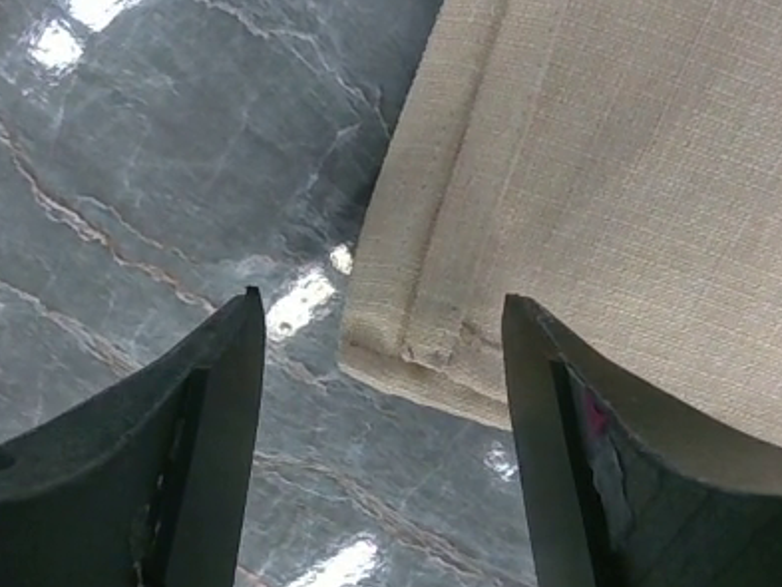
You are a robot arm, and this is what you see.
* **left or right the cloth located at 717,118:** right
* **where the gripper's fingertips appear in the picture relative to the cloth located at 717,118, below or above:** below
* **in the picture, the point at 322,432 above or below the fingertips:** below
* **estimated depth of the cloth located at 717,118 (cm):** 14.9
